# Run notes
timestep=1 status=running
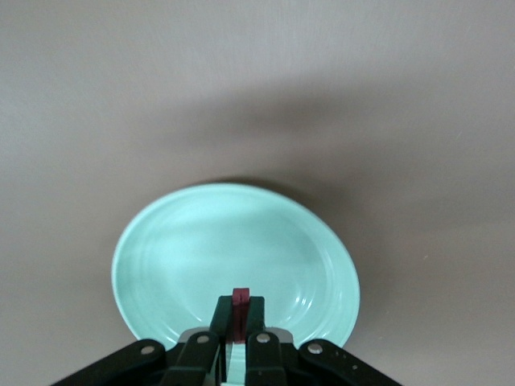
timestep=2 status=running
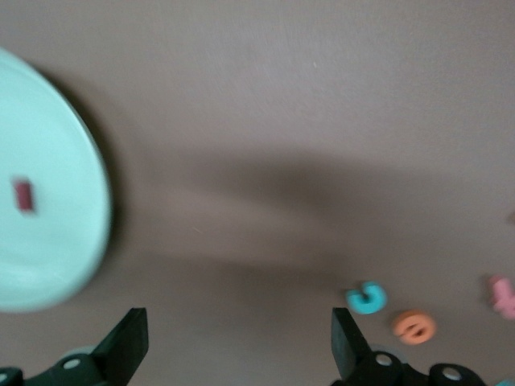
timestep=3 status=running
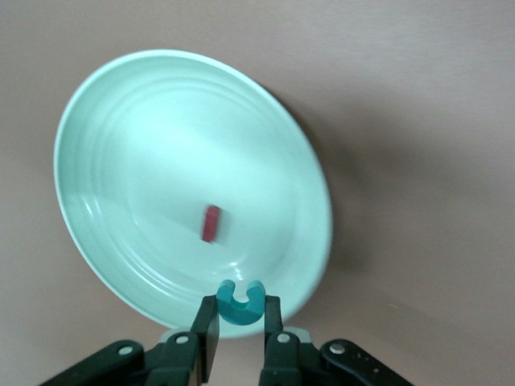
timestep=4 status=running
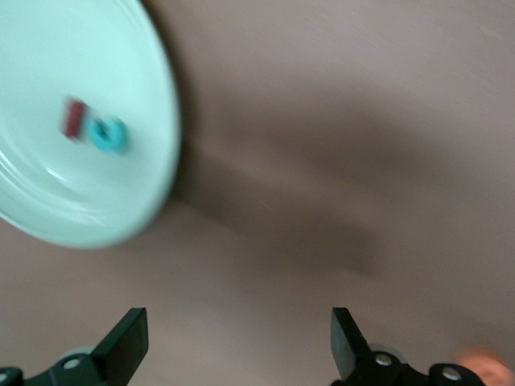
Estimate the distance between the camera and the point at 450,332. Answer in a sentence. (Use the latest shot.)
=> Along the camera's viewing axis, the point at 450,332 is 21 centimetres out.
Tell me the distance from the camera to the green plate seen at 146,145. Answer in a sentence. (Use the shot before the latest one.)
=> The green plate seen at 146,145 has a depth from the camera of 21 centimetres.
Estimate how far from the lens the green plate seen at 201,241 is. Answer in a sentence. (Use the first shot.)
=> From the lens, the green plate seen at 201,241 is about 26 centimetres away.
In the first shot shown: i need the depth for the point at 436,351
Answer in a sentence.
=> The z-distance from the camera to the point at 436,351 is 28 centimetres.
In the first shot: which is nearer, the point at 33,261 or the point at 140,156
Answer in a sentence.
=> From the camera's viewpoint, the closer of the point at 33,261 and the point at 140,156 is the point at 140,156.
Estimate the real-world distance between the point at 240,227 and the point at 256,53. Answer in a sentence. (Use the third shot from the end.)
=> In the real scene, the point at 240,227 and the point at 256,53 are separated by 12 centimetres, point to point.
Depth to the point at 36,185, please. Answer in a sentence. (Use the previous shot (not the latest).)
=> The range from the camera to the point at 36,185 is 26 centimetres.
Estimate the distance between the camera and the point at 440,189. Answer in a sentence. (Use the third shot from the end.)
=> The point at 440,189 has a depth from the camera of 22 centimetres.
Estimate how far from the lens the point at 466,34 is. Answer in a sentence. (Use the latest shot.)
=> The z-distance from the camera to the point at 466,34 is 15 centimetres.
